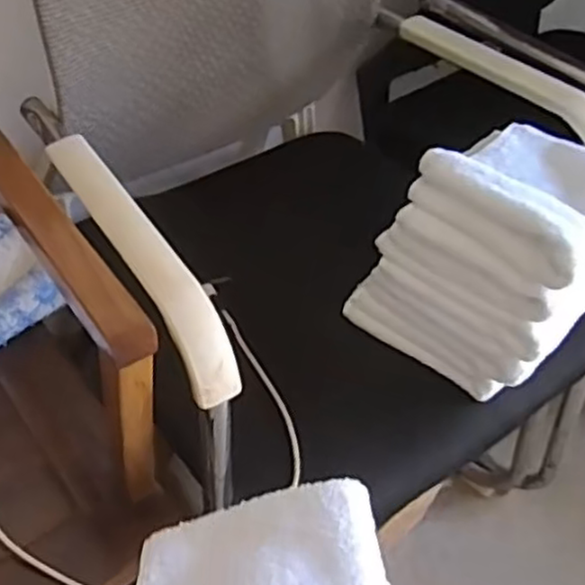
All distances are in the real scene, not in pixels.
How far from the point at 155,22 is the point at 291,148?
0.502m

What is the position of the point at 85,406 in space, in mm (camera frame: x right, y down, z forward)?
(-214, 116, 704)

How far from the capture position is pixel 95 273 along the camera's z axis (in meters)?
0.473

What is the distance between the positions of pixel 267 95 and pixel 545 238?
0.462 meters

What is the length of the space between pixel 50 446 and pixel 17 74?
386 mm

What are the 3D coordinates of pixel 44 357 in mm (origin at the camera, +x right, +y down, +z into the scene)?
(-259, 68, 708)

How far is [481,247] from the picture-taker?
65.4 cm

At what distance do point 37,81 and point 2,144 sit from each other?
18.3 centimetres

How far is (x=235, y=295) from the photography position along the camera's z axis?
4.137 feet

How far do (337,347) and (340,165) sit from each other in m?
0.309

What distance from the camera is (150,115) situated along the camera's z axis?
784 millimetres

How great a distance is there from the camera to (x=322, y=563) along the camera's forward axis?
42.3 centimetres

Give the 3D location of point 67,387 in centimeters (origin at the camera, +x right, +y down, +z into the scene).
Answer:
(-23.3, 9.8, 70.6)

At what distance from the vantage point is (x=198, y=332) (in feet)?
1.684

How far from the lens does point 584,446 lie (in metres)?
1.314

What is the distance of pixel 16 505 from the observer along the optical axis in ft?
1.941

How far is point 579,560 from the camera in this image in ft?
3.587

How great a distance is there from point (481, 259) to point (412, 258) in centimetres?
6.6
